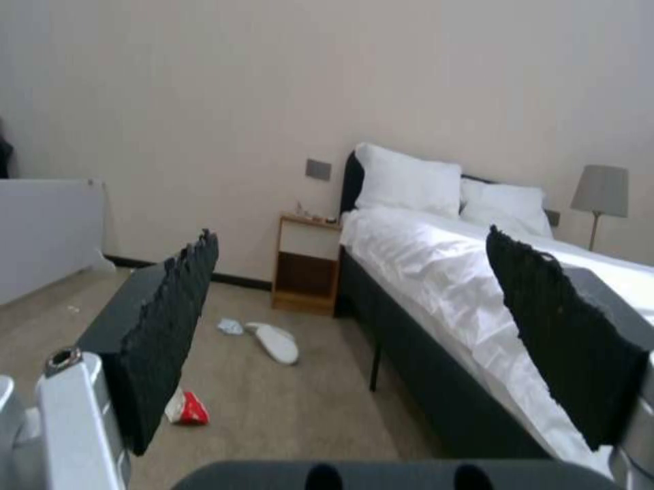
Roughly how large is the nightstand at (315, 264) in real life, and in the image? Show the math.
Real span ≈ 39.9 cm
Opposite edges: (276, 260), (339, 267)
Span in pixels = √((339 - 276)² + (267 - 260)²) = 63 px
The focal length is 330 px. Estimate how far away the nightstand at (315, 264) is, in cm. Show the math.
Distance from the camera = focal length × real span / span in pixels = 330 × 39.9 / 63 = 209.0 cm
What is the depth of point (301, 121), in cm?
222.0
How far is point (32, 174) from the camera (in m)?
1.989
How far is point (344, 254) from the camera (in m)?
2.090
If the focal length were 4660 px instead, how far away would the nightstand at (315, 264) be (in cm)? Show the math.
Distance from the camera = focal length × real span / span in pixels = 4660 × 39.9 / 63 = 2951.3 cm
